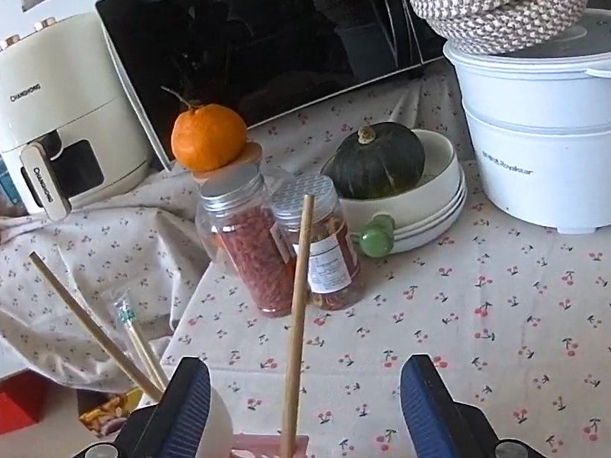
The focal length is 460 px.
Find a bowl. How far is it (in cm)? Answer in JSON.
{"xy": [437, 186], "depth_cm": 41.8}
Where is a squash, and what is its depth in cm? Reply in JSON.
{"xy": [380, 159], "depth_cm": 43.8}
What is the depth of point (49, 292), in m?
0.623
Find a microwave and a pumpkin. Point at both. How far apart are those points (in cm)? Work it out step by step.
Microwave: at (269, 15), depth ≈ 50.9 cm
Pumpkin: at (207, 139), depth ≈ 44.7 cm
Offset across the image ≈ 18.5 cm
Depth offset = 50.9 − 44.7 = 6.2 cm
Total distance = √(offset across the image² + depth offset²) = √(18.5² + 6.2²) = 19.5 cm
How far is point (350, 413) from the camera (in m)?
0.335
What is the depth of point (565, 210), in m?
0.377
